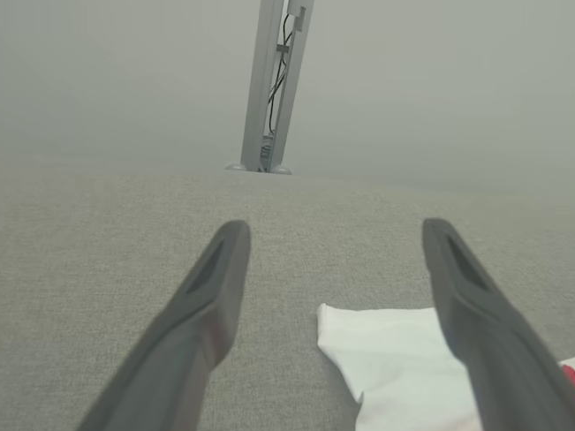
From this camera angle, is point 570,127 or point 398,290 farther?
point 570,127

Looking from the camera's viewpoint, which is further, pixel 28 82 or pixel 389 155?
pixel 389 155

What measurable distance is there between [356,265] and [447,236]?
9.01 inches

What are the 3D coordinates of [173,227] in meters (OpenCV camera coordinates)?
(-0.081, 0.008, 0.330)

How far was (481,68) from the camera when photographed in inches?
27.50

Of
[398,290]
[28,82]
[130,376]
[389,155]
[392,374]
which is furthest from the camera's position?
[389,155]

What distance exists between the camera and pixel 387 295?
292 millimetres

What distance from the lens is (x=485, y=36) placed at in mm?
671

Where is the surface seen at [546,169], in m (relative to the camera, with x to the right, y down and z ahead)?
(0.526, -0.094, 0.821)

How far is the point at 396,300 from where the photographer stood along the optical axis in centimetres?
28.8

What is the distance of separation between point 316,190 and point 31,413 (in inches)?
11.44

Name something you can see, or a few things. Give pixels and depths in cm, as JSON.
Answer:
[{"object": "white sleeve", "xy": [397, 366], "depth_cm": 22.2}]

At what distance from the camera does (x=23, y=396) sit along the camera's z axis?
204mm

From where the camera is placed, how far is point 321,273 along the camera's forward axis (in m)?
0.303

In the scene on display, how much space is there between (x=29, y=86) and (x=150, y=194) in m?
0.394

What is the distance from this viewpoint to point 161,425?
0.064 metres

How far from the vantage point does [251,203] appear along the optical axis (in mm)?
382

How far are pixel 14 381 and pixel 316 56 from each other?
584 millimetres
